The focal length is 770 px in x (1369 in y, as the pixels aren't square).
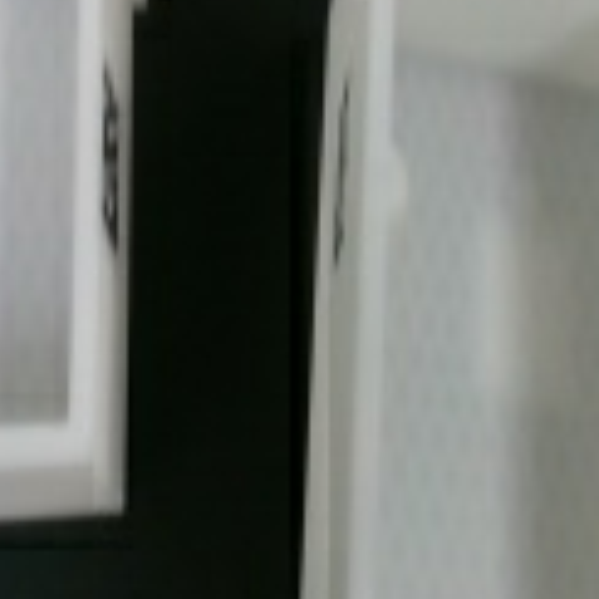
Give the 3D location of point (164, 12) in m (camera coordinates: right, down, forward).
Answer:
(-0.036, -0.044, 0.212)

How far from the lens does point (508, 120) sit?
21.5 cm

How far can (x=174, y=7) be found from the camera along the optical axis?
0.21 meters

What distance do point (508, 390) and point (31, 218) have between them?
0.13 meters

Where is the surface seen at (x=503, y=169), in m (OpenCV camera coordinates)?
(0.057, -0.020, 0.213)

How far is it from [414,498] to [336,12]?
0.240 ft

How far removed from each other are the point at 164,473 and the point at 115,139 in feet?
0.16

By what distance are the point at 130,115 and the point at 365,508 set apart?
0.12m

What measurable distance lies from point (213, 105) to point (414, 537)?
8.4cm

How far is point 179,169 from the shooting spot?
0.21 meters

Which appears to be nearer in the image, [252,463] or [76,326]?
[76,326]

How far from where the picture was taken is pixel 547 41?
208mm

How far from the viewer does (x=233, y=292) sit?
0.670ft

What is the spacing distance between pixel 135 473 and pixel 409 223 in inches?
3.19

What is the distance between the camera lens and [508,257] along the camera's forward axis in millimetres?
210

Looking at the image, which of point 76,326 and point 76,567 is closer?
point 76,326

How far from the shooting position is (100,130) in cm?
16.4

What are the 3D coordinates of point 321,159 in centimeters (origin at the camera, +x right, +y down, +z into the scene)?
(0.6, -2.1, 20.9)

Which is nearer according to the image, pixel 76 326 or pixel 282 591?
pixel 76 326

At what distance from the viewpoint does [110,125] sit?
17.5cm

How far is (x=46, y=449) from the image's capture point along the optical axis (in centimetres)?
15.6
